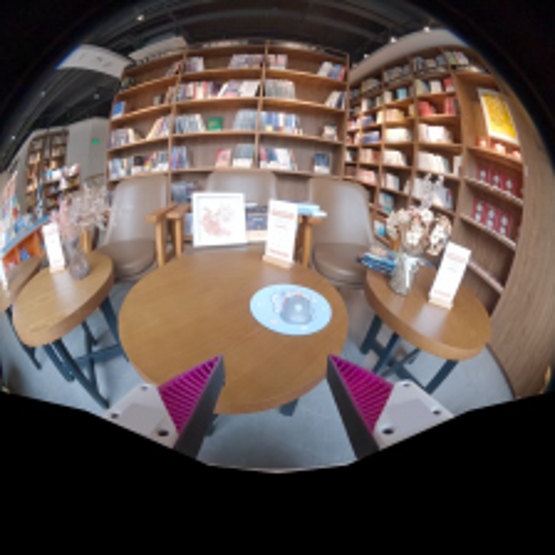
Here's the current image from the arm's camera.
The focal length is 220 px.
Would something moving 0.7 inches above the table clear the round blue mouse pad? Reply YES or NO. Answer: NO.
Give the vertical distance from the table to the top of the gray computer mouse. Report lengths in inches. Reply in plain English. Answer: The top of the gray computer mouse is 1.6 inches above the table.
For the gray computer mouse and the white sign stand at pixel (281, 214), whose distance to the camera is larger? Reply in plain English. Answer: Of the gray computer mouse and the white sign stand at pixel (281, 214), the one sitting further away is the white sign stand.
